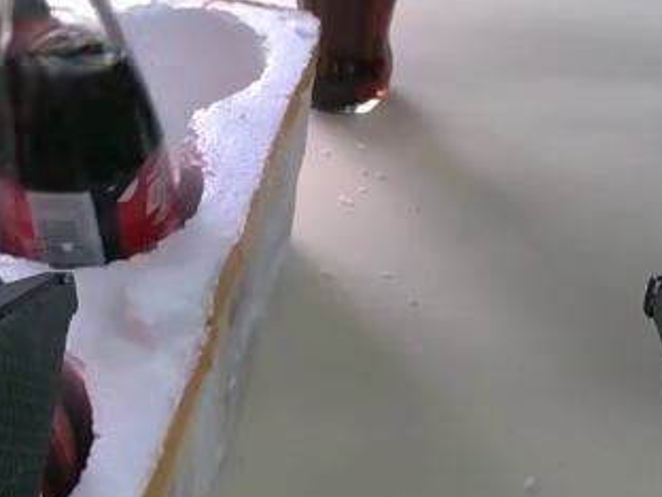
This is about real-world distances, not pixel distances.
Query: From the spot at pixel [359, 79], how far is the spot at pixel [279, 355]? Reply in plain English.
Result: roughly 17.9 cm
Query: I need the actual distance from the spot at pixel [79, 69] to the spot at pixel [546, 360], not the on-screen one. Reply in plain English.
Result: My estimate is 20.5 cm.
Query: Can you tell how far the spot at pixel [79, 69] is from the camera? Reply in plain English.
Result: Maybe 20.0 cm.
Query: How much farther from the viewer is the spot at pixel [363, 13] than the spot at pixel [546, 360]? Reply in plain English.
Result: 9.4 cm, approximately.
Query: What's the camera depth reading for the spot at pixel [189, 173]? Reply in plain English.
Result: Estimated at 24.5 cm.
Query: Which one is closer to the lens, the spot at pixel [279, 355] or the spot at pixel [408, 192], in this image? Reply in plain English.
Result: The spot at pixel [279, 355] is closer.
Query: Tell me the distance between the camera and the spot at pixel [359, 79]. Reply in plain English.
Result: Roughly 43.4 cm from the viewpoint.
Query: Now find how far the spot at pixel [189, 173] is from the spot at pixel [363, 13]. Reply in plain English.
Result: Straight line: 20.2 cm.
